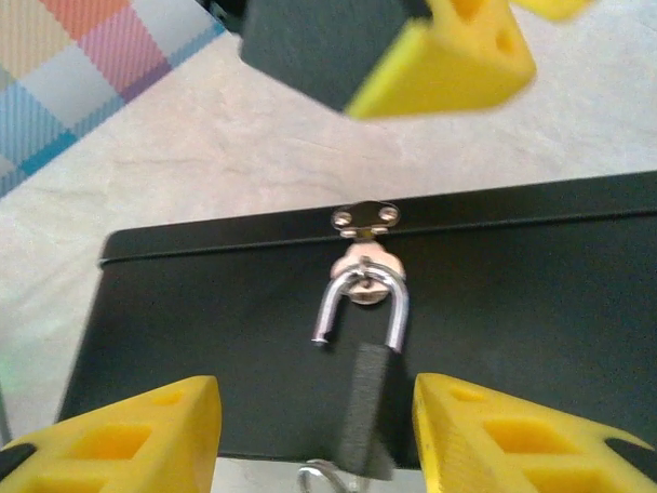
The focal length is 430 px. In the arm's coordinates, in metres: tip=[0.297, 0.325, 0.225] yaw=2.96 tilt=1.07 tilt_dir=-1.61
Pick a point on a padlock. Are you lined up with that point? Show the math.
Padlock: at (367, 409)
Going straight down, the gripper lands at: (345, 425)
Gap right in the image ≈ 0.009 m
Gap up in the image ≈ 0.001 m
Image right, in the arm's axes = (cos(yaw), sin(yaw)) = (cos(2.96), sin(2.96)) = (-0.984, 0.181)
Image up, in the arm's axes = (-sin(yaw), cos(yaw)) = (-0.181, -0.984)
Move = gap right × image right + gap up × image up = 0.009 × (-0.984, 0.181) + 0.001 × (-0.181, -0.984) = (-0.009, 0.001) m
New position = tip + move = (0.297, 0.325) + (-0.009, 0.001) = (0.288, 0.326) m
Length of the move = √((-0.009)² + 0.001²) = 0.009 m
Lined up (within 0.02 m)? 0.009 < 0.02, so yes
